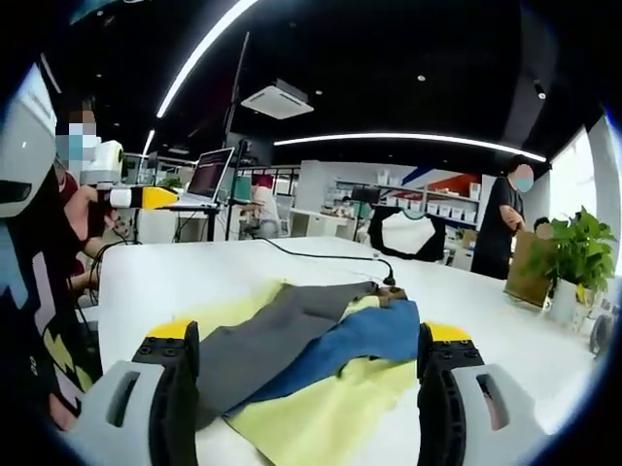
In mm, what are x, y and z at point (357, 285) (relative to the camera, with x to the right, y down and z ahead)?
(100, 113, 411)

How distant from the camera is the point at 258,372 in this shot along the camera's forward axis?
15.2 cm

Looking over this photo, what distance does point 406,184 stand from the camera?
480.5cm

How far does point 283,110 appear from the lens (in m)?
3.052

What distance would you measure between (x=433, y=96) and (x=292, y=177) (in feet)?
17.844

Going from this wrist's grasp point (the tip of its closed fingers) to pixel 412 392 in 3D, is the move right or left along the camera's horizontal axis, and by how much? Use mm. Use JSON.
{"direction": "right", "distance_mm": 100}

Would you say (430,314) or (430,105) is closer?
(430,314)

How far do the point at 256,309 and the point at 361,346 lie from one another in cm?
16.2

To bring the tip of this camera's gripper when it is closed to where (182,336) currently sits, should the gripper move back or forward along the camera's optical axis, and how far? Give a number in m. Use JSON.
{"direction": "back", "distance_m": 0.056}

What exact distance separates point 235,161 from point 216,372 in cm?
202.8

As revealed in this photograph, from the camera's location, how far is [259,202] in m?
2.434

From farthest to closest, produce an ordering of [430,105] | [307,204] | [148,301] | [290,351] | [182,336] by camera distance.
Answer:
[307,204] > [430,105] > [148,301] > [290,351] > [182,336]

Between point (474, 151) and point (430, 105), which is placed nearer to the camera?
point (430, 105)

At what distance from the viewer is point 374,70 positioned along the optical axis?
1954 millimetres

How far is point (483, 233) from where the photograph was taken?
110.7 centimetres

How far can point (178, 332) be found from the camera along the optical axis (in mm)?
73

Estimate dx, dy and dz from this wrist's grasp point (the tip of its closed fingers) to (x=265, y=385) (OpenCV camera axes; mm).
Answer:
(-50, 80, 12)

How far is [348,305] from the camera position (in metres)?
0.308

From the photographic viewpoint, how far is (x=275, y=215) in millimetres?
2530

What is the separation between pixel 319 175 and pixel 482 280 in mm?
6115

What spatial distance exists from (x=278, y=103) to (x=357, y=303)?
334.9cm

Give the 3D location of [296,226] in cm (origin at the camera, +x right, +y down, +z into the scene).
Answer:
(-24.1, -10.4, 398.7)

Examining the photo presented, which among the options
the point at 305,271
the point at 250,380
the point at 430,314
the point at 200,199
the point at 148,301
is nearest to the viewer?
the point at 250,380

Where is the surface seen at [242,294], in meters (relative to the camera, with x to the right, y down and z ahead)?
(-0.118, 0.110, 0.336)

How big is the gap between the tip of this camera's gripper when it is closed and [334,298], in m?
0.213

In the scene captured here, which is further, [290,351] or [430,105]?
[430,105]

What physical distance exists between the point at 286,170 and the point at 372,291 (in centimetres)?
712.5
